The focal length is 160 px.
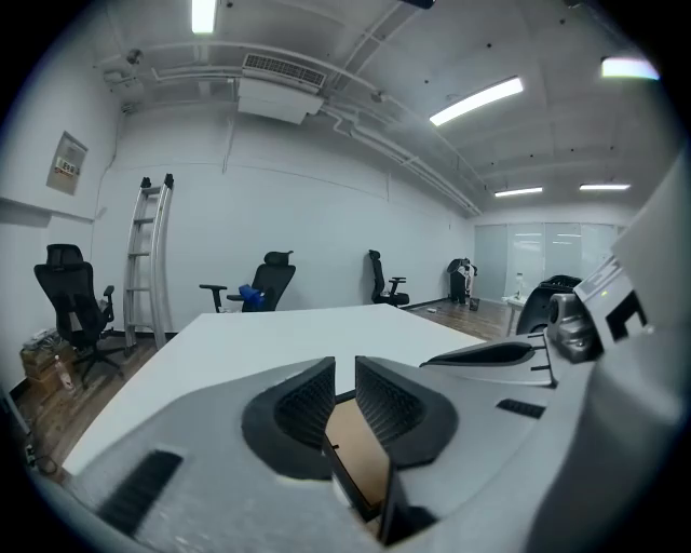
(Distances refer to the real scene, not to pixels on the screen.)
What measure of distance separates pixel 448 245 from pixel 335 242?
344.8 centimetres

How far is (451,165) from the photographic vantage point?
3.170m

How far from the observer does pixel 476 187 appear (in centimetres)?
389.9

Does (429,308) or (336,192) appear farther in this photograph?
(429,308)

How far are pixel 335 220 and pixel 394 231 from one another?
1273 millimetres

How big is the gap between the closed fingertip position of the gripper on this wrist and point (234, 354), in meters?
0.344

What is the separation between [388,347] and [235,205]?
226.1 centimetres

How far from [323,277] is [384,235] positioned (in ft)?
4.612

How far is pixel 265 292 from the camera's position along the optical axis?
1401mm

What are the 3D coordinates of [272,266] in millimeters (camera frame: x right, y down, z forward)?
(-734, -105, 1561)

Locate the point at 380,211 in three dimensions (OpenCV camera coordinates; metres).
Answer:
(0.648, -1.203, 2.830)

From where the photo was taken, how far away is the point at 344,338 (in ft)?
1.438

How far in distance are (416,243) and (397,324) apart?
3264 mm

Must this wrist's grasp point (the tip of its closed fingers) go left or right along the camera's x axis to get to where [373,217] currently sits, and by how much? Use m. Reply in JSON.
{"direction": "right", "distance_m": 0.482}

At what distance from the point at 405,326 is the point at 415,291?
128.25 inches

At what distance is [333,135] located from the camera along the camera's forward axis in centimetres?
223.7

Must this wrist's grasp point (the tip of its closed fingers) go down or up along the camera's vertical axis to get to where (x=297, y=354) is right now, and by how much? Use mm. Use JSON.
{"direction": "down", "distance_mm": 127}

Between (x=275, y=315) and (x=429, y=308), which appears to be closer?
(x=275, y=315)

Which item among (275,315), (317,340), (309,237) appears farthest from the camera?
(309,237)

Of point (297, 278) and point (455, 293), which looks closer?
point (297, 278)

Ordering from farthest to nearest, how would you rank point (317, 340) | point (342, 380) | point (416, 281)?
point (416, 281)
point (317, 340)
point (342, 380)

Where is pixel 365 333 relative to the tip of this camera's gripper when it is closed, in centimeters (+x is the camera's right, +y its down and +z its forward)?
(5.3, 11.9, 36.5)

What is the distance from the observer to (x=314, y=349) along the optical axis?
0.373 metres

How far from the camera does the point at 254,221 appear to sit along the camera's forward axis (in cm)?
186.6

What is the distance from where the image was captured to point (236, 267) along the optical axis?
181.3cm

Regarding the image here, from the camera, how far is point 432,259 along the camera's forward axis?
3.707m

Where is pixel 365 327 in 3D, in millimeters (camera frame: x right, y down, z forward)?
(66, 168, 516)
